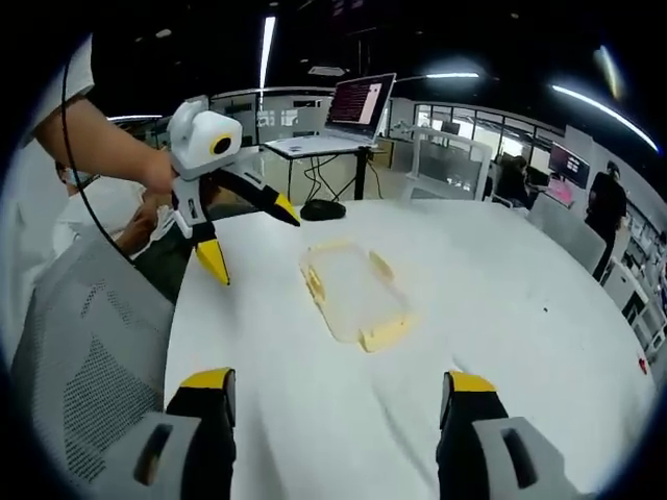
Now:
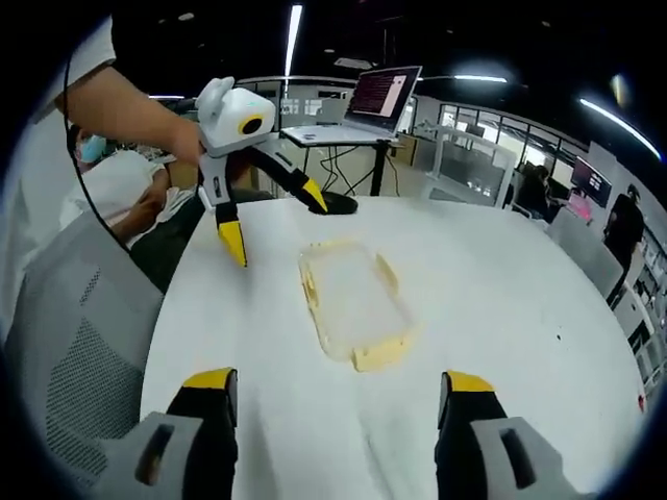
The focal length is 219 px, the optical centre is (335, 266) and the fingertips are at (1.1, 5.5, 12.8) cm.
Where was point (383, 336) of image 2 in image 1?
[385, 320]
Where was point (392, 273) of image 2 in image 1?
[387, 267]
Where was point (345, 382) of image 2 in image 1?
[355, 362]
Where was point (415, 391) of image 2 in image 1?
[420, 365]
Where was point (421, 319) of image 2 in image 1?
[417, 303]
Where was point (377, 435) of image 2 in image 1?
[393, 406]
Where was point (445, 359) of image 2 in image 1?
[443, 337]
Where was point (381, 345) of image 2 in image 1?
[385, 327]
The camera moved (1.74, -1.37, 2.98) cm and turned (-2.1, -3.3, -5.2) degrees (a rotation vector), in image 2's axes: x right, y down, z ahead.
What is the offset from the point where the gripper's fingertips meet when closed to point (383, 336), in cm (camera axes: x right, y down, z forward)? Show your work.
In image 1: (385, 320)
Lens distortion: small
With the camera's turn undone = (385, 320) rotated by (2.1, 3.3, 5.2) degrees = (393, 317)
Disparity in y = 317 − 336 = -19 px
Pixels from centre = 317 − 266 = 51 px
Depth = (focal length × move down − pixels from centre × move ahead) / disparity = (219 × (-1.37) − 51 × 2.98) / (-19) = (-300.03 − 151.98) / (-19) = -452.01 / (-19) = 23.8 cm
Right of the camera ≈ 5.5 cm
Down from the camera ≈ 8.1 cm
From the fingertips = (right, down, depth) − fingertips = (5.5, 8.1, 23.8) − (1.1, 5.5, 12.8) = (4.4, 2.6, 11.0) cm
If I closed now, would that point be between the fingertips? no
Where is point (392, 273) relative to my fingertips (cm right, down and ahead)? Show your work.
In image 1: (387, 267)
Lens distortion: small
With the camera's turn undone = (387, 267) rotated by (2.1, 3.3, 5.2) degrees = (401, 264)
Disparity in x = 401 − 392 = 9 px, too small to triangulate
Estimated depth ≈ 26.5 cm
Right of the camera ≈ 7.1 cm
Down from the camera ≈ 0.9 cm
From the fingertips = (right, down, depth) − fingertips = (7.1, 0.9, 26.5) − (1.1, 5.5, 12.8) = (6.0, -4.6, 13.7) cm
If I closed now, would that point be between the fingertips? no
